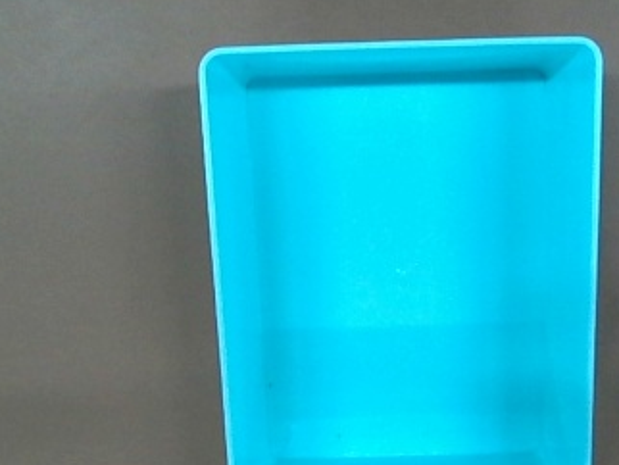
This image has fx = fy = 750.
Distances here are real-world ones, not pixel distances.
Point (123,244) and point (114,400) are 12.5 cm apart.
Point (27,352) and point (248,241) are 20.3 cm apart.
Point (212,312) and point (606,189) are 31.2 cm apart.
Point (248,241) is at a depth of 54.6 cm.
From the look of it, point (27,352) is 59.6 cm from the camera.
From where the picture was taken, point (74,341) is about 59.1 cm away.
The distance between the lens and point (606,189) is 53.7 cm.
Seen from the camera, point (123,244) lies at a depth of 57.8 cm.
